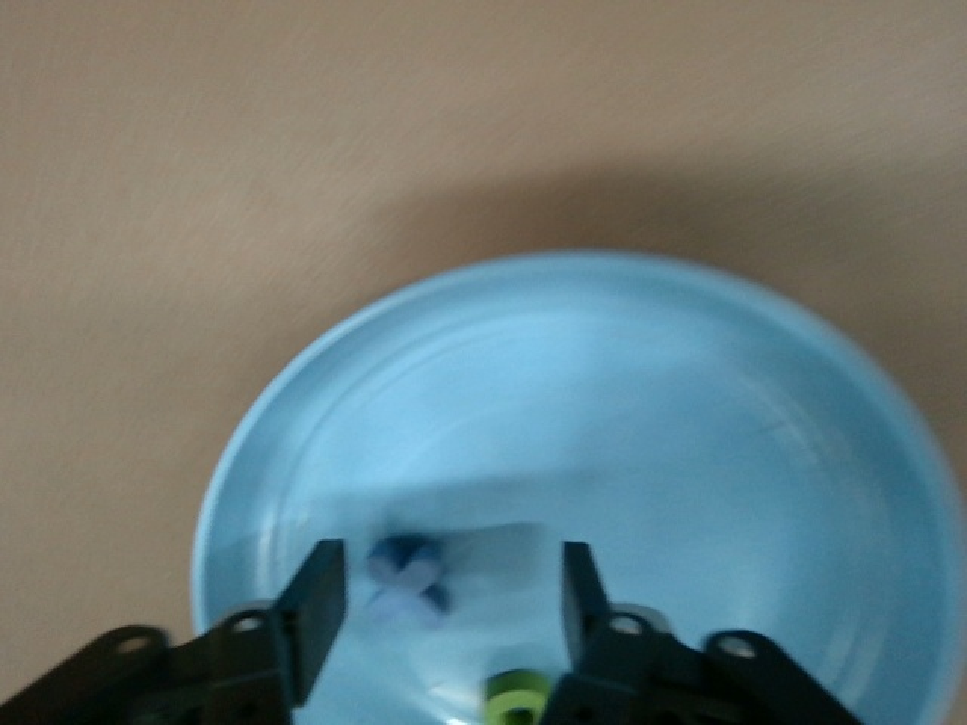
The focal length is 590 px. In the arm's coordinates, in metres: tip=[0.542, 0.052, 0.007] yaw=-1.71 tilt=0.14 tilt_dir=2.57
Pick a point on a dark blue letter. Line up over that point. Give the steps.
Dark blue letter: pixel (404, 582)
Spot straight below the gripper: (456, 567)
Offset right in the image ≈ -0.014 m
Offset up in the image ≈ 0.000 m
Image right, in the arm's axes = (cos(yaw), sin(yaw)) = (cos(-1.71), sin(-1.71)) = (-0.139, -0.990)
Image up, in the arm's axes = (-sin(yaw), cos(yaw)) = (0.990, -0.139)
Move = offset right * image right + offset up * image up = -0.014 * (-0.139, -0.990) + 0.000 * (0.990, -0.139) = (0.002, 0.014) m
New position = tip + move = (0.542, 0.052) + (0.002, 0.014) = (0.544, 0.066) m
Length of the move = sqrt(0.002^2 + 0.014^2) = 0.014 m
Lined up to begin with (within 0.02 m)? 0.014 < 0.02, so yes
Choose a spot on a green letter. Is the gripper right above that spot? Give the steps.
Green letter: pixel (517, 697)
Spot straight below the gripper: (456, 567)
Offset right in the image ≈ 0.018 m
Offset up in the image ≈ -0.041 m
Image right, in the arm's axes = (cos(yaw), sin(yaw)) = (cos(-1.71), sin(-1.71)) = (-0.139, -0.990)
Image up, in the arm's axes = (-sin(yaw), cos(yaw)) = (0.990, -0.139)
Move = offset right * image right + offset up * image up = 0.018 * (-0.139, -0.990) + (-0.041) * (0.990, -0.139) = (-0.043, -0.012) m
New position = tip + move = (0.542, 0.052) + (-0.043, -0.012) = (0.499, 0.040) m
Length of the move = sqrt((-0.043)^2 + (-0.012)^2) = 0.045 m
Lined up (within 0.02 m)? 0.045 >= 0.02, so no
